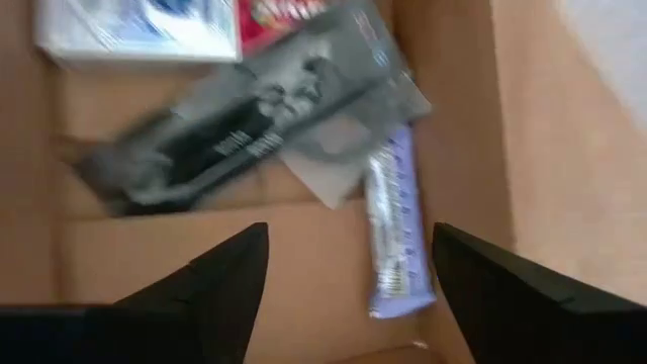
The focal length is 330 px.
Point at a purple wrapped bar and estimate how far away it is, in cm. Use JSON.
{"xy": [393, 228], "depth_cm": 20.7}
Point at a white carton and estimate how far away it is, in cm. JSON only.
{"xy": [136, 28], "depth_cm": 17.3}
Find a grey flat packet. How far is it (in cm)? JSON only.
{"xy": [253, 121], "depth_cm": 19.6}
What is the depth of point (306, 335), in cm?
20.5
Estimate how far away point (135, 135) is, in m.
0.184
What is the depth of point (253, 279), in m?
0.084
